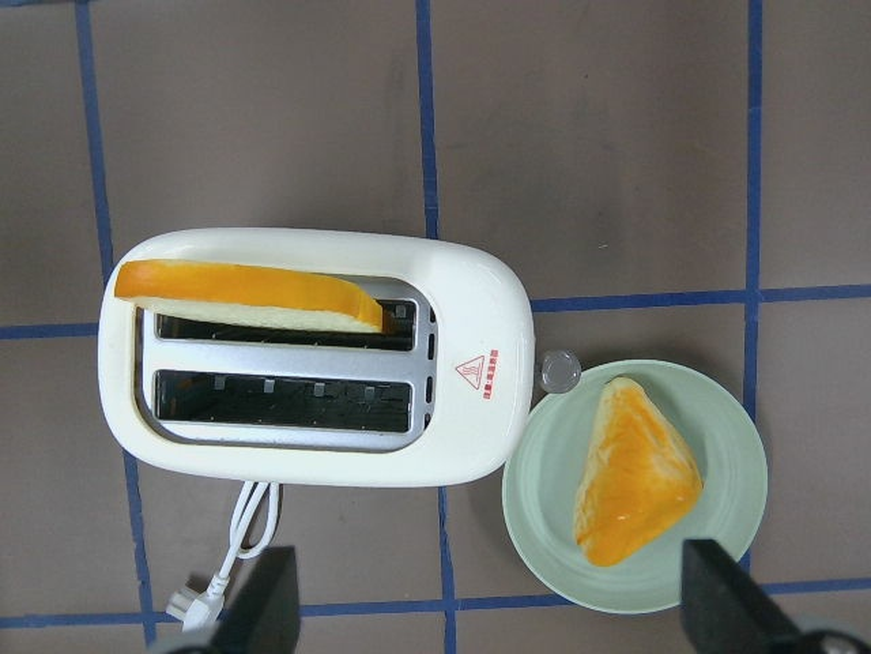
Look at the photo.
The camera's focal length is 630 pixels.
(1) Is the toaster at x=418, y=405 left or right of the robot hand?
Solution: Left.
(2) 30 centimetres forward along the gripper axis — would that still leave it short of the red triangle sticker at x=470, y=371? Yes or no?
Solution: No.
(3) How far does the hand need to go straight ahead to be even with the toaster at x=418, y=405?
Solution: 16.3 centimetres.
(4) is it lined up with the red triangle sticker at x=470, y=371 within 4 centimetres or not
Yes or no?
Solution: Yes.
